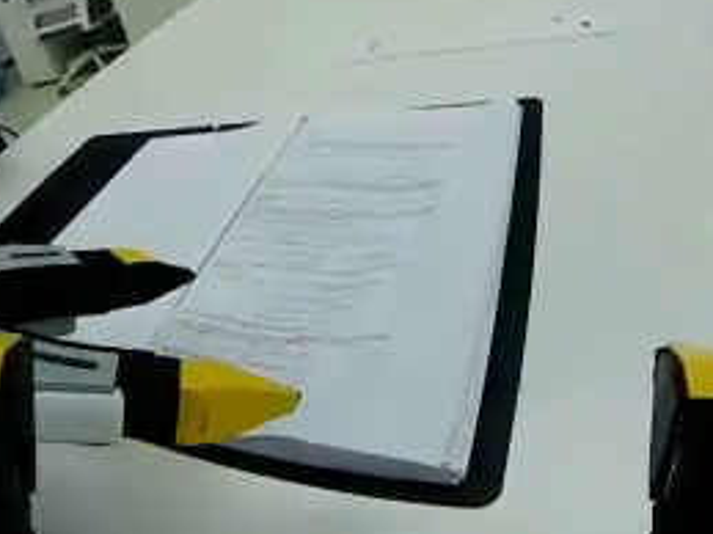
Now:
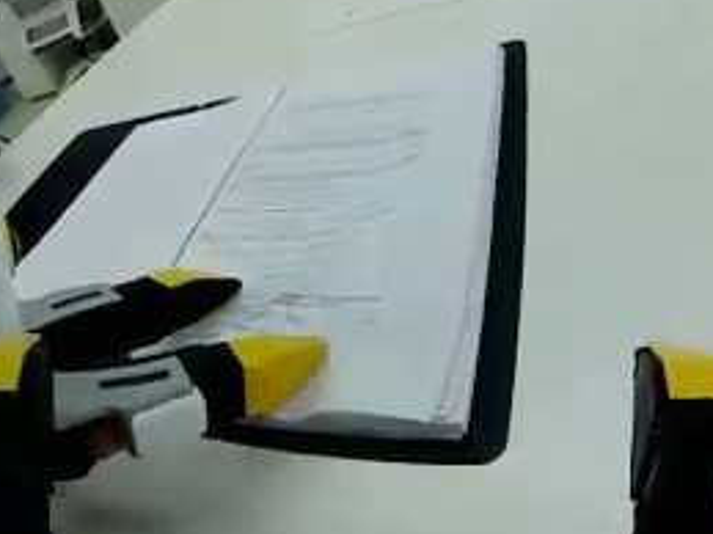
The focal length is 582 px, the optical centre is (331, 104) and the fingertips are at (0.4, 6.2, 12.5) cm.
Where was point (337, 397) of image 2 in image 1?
[344, 434]
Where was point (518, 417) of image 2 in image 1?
[516, 462]
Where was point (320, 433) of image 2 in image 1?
[327, 468]
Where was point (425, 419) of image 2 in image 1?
[432, 464]
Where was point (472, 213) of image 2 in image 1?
[482, 267]
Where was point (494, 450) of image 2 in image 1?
[489, 494]
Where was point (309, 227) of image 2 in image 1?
[323, 263]
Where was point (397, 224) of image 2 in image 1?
[410, 271]
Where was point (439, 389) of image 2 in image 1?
[445, 435]
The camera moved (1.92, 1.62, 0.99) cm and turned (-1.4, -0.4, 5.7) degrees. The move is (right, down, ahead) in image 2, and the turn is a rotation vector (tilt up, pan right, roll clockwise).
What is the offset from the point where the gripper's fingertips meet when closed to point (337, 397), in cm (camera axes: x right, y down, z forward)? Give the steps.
Same point in image 1: (344, 434)
Lens distortion: too large to triangulate
Estimated depth ≈ 21.0 cm
Right of the camera ≈ 0.2 cm
Down from the camera ≈ 11.7 cm
Offset = (right, down, depth) - fingertips = (0.2, 11.7, 21.0) - (0.4, 6.2, 12.5) = (-0.2, 5.5, 8.5) cm
Would closing now pinch that exact spot? no
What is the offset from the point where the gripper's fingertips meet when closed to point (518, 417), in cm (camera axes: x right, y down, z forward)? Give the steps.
Same point in image 1: (516, 462)
Lens distortion: too large to triangulate
Estimated depth ≈ 18.6 cm
Right of the camera ≈ 7.0 cm
Down from the camera ≈ 11.7 cm
Offset = (right, down, depth) - fingertips = (7.0, 11.7, 18.6) - (0.4, 6.2, 12.5) = (6.6, 5.5, 6.1) cm
Would closing now pinch that exact spot? no
